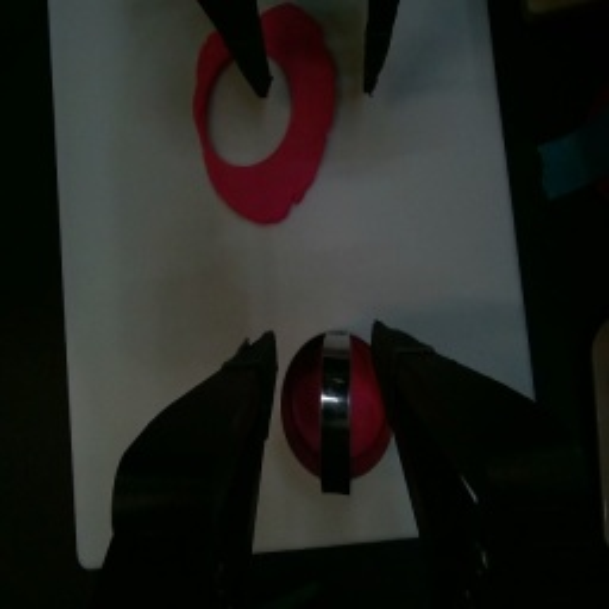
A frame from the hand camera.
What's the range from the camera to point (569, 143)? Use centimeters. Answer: 19.2
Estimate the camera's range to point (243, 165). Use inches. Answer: 8.3
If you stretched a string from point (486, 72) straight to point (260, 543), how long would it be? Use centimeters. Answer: 22.5
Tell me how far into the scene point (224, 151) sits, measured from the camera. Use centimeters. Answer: 21.2
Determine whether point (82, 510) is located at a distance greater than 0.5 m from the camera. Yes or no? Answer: No
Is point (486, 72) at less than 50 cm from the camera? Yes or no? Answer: Yes
